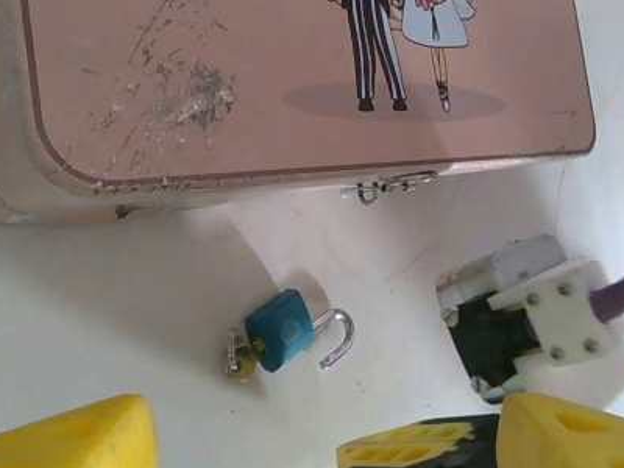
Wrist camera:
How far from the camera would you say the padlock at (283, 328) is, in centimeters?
24.5 cm.
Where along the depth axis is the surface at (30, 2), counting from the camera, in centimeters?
12.0 cm.
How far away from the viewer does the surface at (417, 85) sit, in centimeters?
19.4 cm.
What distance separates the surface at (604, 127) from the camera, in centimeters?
47.4 cm.
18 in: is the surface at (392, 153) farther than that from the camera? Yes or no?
No.
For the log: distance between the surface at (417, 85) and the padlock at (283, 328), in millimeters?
109 mm.
